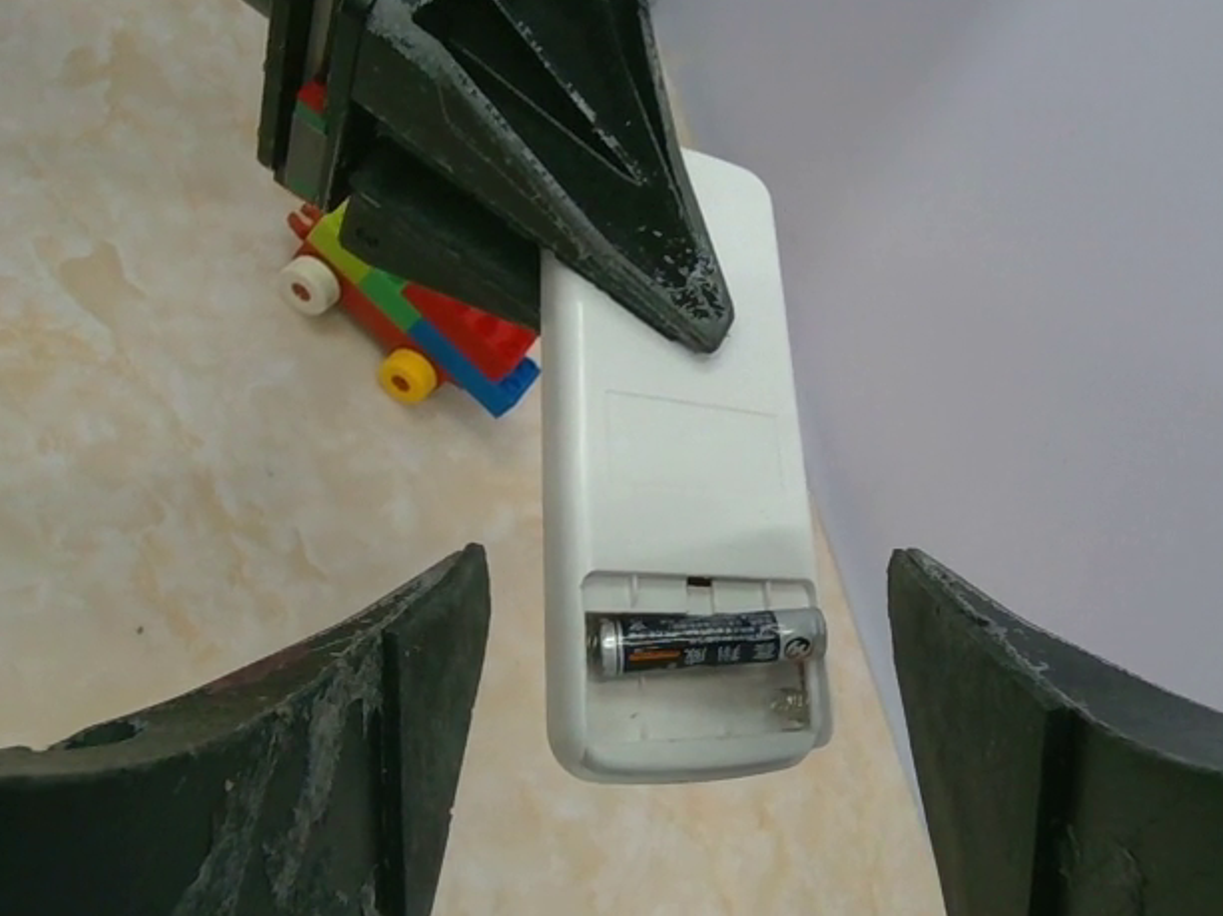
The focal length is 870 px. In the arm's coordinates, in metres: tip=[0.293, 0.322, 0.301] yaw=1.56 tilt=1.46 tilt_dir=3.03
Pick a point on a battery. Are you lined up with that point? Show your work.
Battery: pixel (637, 643)
Where the gripper would land if it went straight down: (660, 585)
Error right in the image ≈ -0.002 m
Error up in the image ≈ -0.011 m
Image right, in the arm's axes = (cos(yaw), sin(yaw)) = (cos(1.56), sin(1.56)) = (0.011, 1.000)
Image up, in the arm's axes = (-sin(yaw), cos(yaw)) = (-1.000, 0.011)
Move = error right · image right + error up · image up = -0.002 · (0.011, 1.000) + (-0.011) · (-1.000, 0.011) = (0.011, -0.002) m
Target = tip + move = (0.293, 0.322) + (0.011, -0.002) = (0.304, 0.320) m
Distance to move = √(0.011² + (-0.002)²) = 0.011 m
Lined up (within 0.02 m)? 0.011 < 0.02, so yes
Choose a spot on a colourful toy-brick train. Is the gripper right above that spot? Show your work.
Colourful toy-brick train: pixel (447, 344)
Where the gripper would land if it went straight down: (660, 585)
Error right in the image ≈ 0.051 m, after correcting for the viewing angle (in raw pixels, the point is left of the landing spot)
Error up in the image ≈ 0.215 m
Image right, in the arm's axes = (cos(yaw), sin(yaw)) = (cos(1.56), sin(1.56)) = (0.011, 1.000)
Image up, in the arm's axes = (-sin(yaw), cos(yaw)) = (-1.000, 0.011)
Move = error right · image right + error up · image up = 0.051 · (0.011, 1.000) + 0.215 · (-1.000, 0.011) = (-0.214, 0.053) m
Target = tip + move = (0.293, 0.322) + (-0.214, 0.053) = (0.079, 0.375) m
Distance to move = √((-0.214)² + 0.053²) = 0.220 m
Lined up (within 0.02 m)? 0.220 ≥ 0.02, so no
